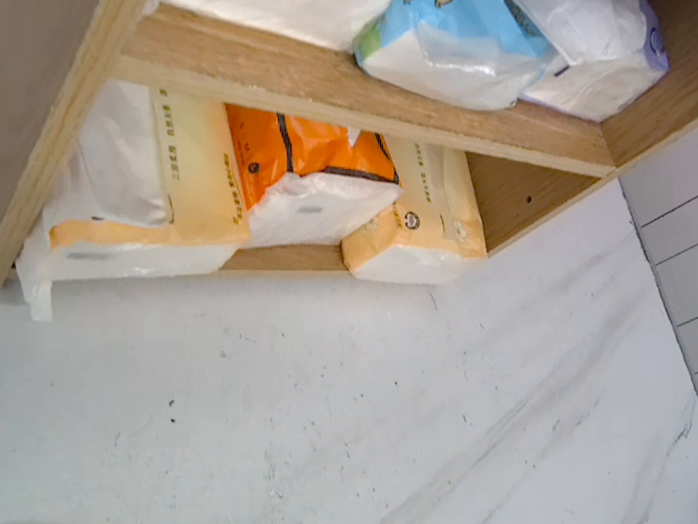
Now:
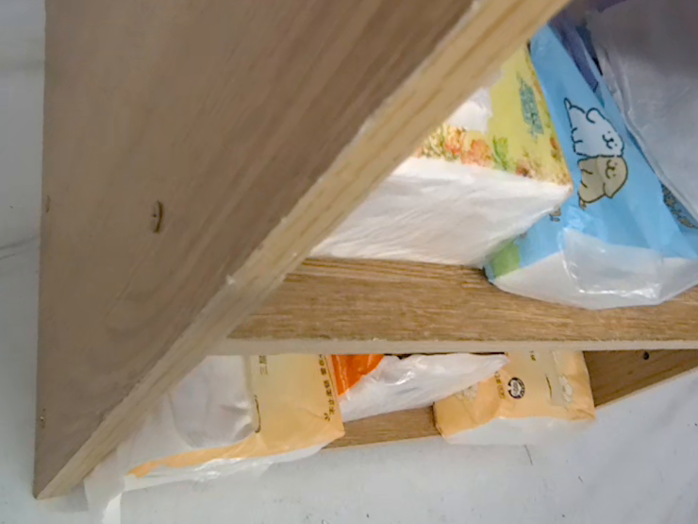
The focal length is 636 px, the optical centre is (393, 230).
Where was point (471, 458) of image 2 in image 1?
[379, 297]
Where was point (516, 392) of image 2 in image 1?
[411, 224]
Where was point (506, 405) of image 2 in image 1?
[402, 234]
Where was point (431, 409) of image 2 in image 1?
[339, 246]
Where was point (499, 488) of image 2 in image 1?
[405, 325]
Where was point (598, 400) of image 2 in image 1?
[490, 245]
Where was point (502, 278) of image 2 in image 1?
[369, 62]
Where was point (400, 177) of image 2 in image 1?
out of view
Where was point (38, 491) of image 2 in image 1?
out of view
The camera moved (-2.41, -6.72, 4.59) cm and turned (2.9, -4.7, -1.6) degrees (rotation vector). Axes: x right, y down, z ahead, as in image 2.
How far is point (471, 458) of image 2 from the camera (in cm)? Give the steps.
In image 1: (379, 297)
Lens distortion: small, but non-square pixels can throw off triangulation
Estimated depth: about 41.0 cm
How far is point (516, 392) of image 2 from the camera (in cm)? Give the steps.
In image 1: (411, 224)
Lens distortion: small, but non-square pixels can throw off triangulation
Estimated depth: about 35.7 cm
